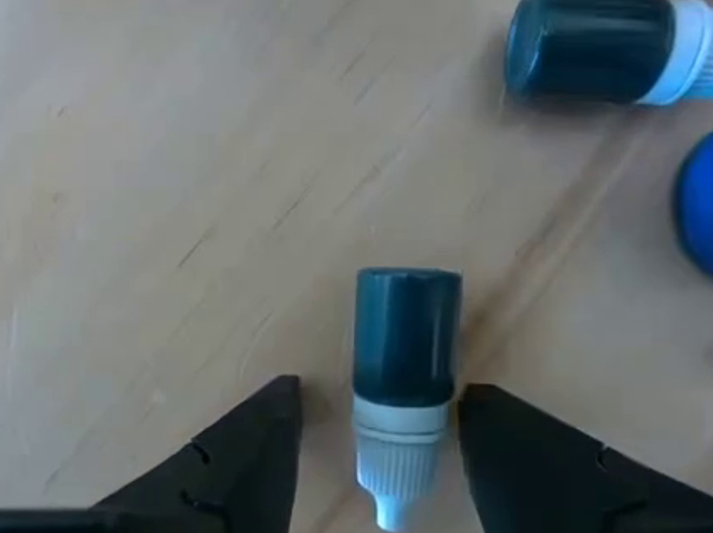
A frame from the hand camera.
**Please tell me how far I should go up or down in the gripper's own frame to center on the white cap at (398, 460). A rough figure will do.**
down 1mm

